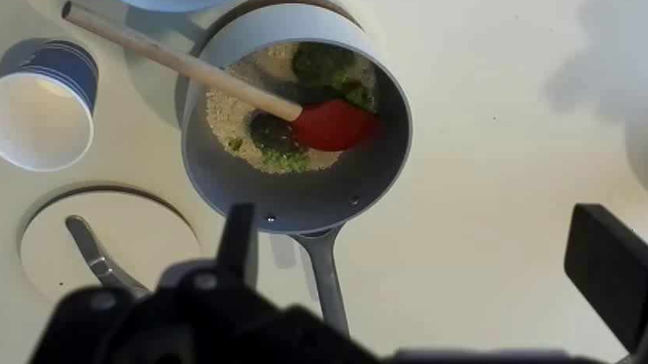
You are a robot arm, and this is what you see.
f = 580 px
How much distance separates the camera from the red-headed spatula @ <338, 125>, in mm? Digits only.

545

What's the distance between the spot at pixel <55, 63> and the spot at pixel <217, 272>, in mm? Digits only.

412

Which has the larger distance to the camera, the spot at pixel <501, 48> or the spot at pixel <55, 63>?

spot at pixel <501, 48>

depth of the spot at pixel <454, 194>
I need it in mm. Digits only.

718

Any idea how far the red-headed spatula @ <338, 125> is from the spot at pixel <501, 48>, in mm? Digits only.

202

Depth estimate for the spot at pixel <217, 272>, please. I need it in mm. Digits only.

118

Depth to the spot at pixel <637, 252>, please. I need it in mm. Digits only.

131

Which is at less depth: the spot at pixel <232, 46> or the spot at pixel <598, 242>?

spot at pixel <598, 242>

